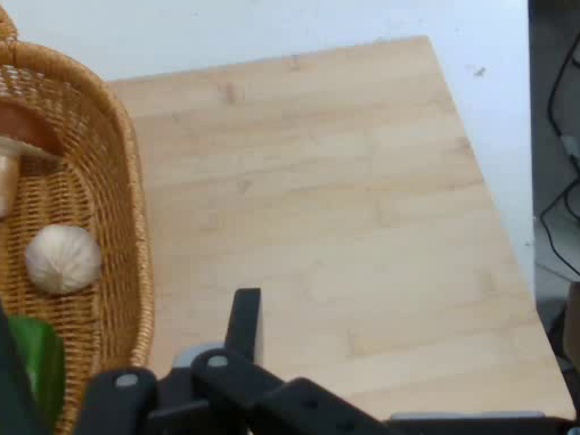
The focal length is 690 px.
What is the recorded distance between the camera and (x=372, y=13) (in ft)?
2.206

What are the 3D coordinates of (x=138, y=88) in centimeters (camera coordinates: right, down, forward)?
(-13.1, -11.2, 60.2)

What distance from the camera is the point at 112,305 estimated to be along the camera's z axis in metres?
0.487

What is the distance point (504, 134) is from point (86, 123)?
0.351m

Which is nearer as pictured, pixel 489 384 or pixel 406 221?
pixel 489 384

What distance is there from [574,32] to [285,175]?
1.193m

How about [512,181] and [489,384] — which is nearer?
[489,384]

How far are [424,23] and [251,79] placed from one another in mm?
185

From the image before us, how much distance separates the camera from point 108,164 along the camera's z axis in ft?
1.770

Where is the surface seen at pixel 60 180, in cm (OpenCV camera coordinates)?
(-18.0, -2.9, 54.8)

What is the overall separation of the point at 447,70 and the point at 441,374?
0.297 m

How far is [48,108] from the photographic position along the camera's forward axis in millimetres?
561

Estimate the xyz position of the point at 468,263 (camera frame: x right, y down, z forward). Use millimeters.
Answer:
(135, 35, 520)

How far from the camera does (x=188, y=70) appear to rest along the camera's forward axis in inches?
24.84

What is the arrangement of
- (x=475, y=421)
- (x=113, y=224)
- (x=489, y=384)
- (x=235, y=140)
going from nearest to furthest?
(x=475, y=421)
(x=489, y=384)
(x=113, y=224)
(x=235, y=140)

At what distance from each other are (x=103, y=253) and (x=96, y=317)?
0.050 m

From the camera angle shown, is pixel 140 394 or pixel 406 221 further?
pixel 406 221

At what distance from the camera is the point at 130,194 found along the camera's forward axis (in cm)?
45.9

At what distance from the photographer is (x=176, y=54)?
0.640 meters

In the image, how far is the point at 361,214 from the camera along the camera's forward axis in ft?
1.772

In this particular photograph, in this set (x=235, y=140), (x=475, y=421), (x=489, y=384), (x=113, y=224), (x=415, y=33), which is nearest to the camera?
(x=475, y=421)

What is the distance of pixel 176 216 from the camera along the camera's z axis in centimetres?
53.7

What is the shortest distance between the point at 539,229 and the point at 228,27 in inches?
32.60
